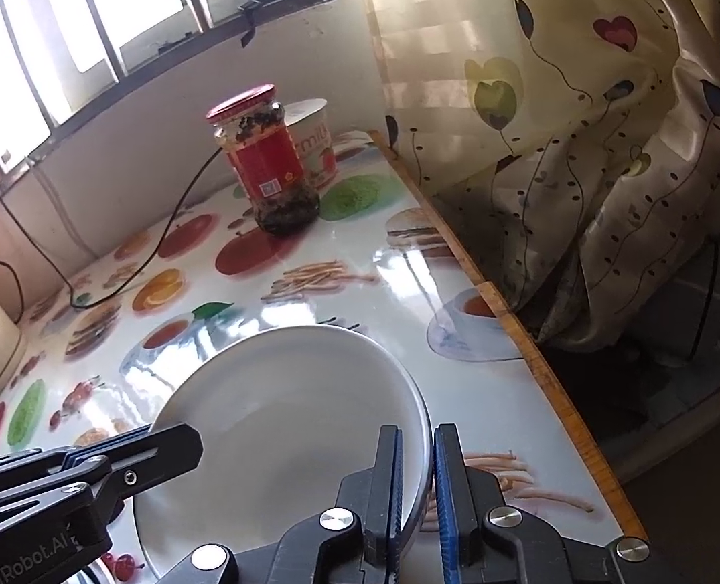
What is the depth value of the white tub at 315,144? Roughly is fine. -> Depth: 17 inches.
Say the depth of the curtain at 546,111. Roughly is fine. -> Approximately 14 inches.
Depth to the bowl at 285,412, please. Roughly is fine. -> Close to 6 inches.
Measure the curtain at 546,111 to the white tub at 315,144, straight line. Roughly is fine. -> About 9 inches, straight-line.
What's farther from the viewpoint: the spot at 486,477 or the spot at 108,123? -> Probably the spot at 108,123.
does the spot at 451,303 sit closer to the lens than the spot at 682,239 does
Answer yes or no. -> yes
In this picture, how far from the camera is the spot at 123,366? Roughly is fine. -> It's 13 inches away.
